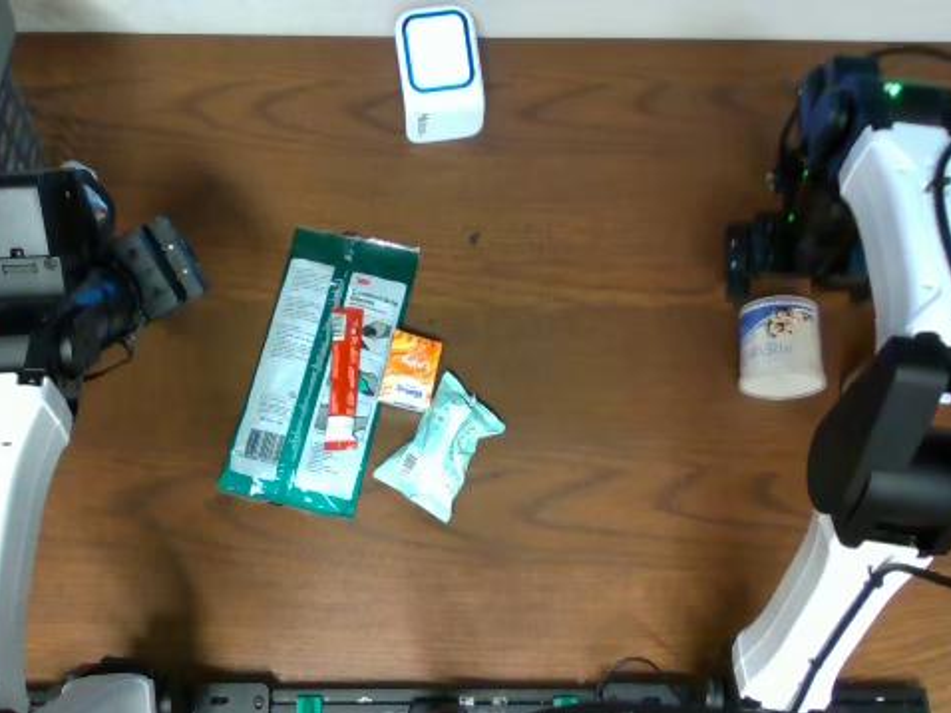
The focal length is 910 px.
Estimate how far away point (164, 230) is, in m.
0.694
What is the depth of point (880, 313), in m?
0.558
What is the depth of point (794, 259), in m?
0.763
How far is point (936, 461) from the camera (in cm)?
52.0
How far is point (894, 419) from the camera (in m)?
0.495
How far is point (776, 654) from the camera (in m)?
0.643
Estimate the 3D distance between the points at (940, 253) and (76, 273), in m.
0.548
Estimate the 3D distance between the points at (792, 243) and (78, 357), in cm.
56.8
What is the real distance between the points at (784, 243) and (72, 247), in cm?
56.9
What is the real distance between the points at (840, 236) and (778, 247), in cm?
6.1
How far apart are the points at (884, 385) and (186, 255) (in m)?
0.478
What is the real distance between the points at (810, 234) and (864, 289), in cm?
8.9
